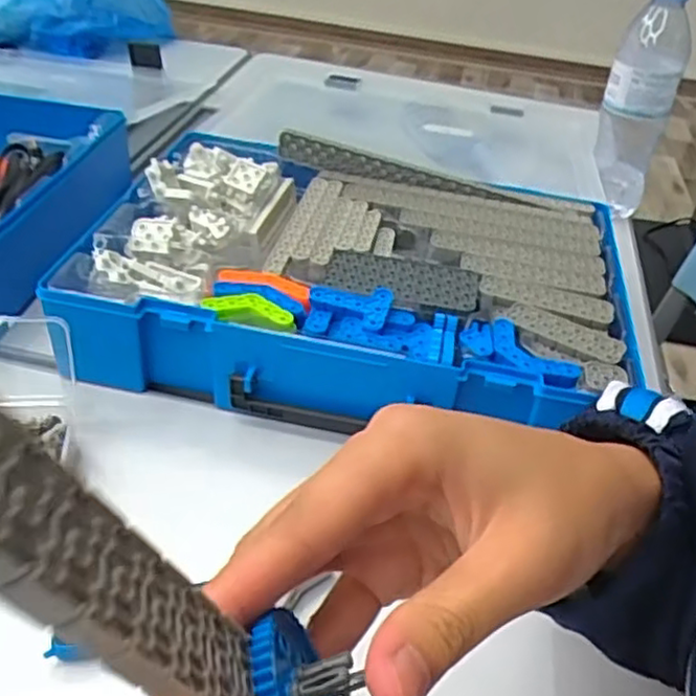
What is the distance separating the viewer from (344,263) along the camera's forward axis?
1.621 feet

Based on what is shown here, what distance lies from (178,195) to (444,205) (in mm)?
202

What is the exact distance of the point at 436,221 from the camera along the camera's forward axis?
1.813ft

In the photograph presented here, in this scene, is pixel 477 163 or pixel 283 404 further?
pixel 477 163

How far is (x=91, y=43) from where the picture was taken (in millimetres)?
936

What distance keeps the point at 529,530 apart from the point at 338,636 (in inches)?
2.56

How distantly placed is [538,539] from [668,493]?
73 mm

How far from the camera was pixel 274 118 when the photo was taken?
0.828 metres

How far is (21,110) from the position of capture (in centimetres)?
67.8

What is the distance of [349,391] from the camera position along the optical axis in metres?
0.427

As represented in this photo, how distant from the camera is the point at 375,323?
435 millimetres

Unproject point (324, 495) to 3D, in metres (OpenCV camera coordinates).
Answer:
(-0.006, 0.037, 0.181)

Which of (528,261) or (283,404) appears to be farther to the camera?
(528,261)

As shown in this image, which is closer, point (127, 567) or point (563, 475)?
point (127, 567)

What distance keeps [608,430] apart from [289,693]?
0.153m

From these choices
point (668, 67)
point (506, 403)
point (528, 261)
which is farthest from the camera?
point (668, 67)

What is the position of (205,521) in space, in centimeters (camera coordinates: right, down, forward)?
(-8.0, 9.8, 40.7)

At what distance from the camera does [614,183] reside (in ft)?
2.377

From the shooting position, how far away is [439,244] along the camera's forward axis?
526mm

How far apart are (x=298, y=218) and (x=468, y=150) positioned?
31.7 centimetres

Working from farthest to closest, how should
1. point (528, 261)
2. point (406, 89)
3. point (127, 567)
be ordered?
point (406, 89) > point (528, 261) > point (127, 567)

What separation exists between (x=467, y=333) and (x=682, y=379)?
51.15 inches

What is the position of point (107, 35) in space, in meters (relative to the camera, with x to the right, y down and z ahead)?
(-0.304, -0.395, 0.942)
